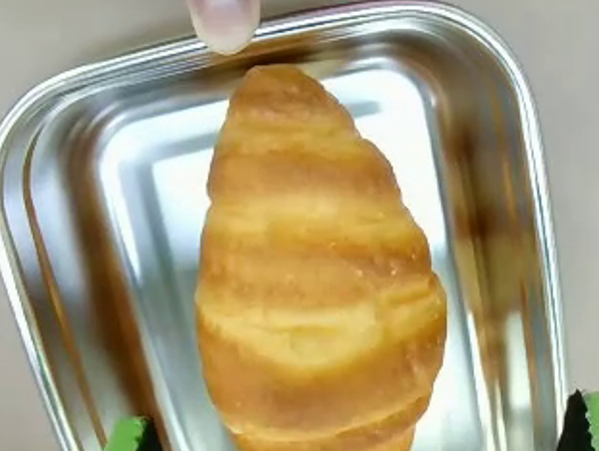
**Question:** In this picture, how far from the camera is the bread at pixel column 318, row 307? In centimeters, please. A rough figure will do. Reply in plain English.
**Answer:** The bread at pixel column 318, row 307 appears at a camera distance of 14cm.

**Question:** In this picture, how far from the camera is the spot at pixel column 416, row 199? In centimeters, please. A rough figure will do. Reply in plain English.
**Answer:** The spot at pixel column 416, row 199 appears at a camera distance of 20cm.

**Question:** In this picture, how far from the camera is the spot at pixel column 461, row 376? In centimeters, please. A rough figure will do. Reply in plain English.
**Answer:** The spot at pixel column 461, row 376 appears at a camera distance of 21cm.

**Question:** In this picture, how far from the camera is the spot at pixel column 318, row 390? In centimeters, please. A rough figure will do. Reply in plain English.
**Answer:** The spot at pixel column 318, row 390 appears at a camera distance of 14cm.

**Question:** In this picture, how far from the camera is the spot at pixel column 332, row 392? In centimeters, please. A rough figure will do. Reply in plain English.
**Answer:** The spot at pixel column 332, row 392 appears at a camera distance of 14cm.

